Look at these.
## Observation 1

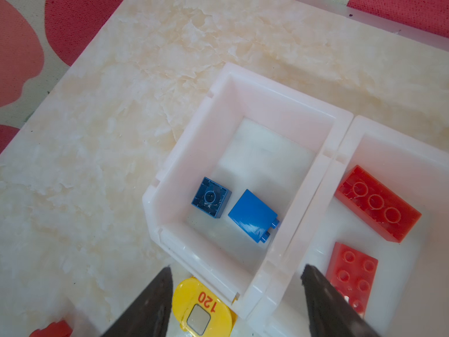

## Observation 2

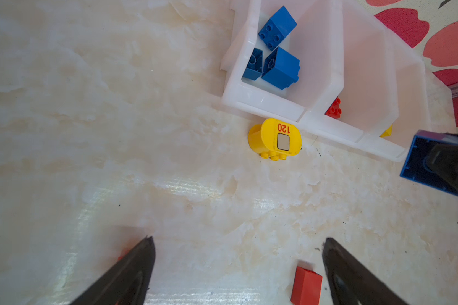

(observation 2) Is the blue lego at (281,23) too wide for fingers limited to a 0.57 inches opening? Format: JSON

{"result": true}

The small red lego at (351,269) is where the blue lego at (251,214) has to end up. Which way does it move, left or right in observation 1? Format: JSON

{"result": "right"}

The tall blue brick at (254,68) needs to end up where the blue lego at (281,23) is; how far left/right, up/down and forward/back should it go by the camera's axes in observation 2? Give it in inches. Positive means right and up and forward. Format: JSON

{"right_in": 1.5, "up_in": 2.4, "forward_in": 0.4}

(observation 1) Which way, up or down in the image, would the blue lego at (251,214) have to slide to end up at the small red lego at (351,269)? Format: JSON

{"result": "down"}

